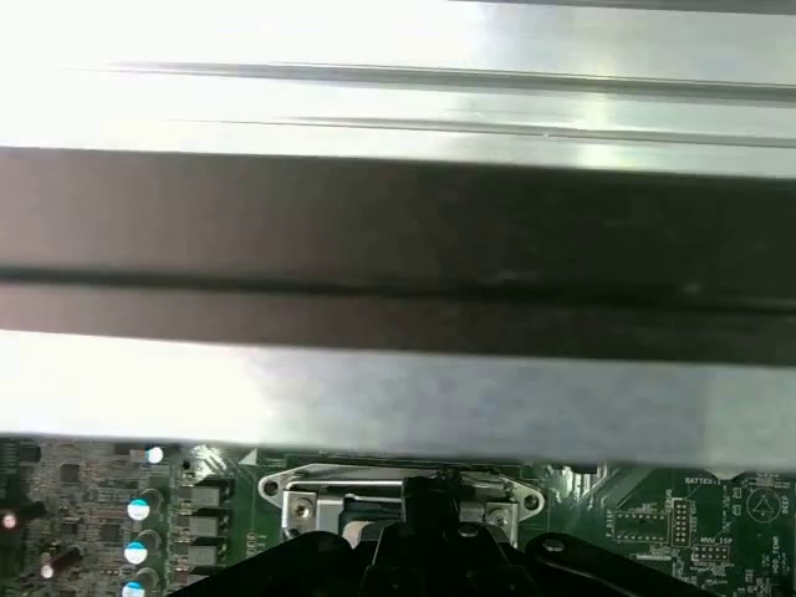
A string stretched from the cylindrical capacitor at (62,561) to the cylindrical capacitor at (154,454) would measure 0.05 meters.
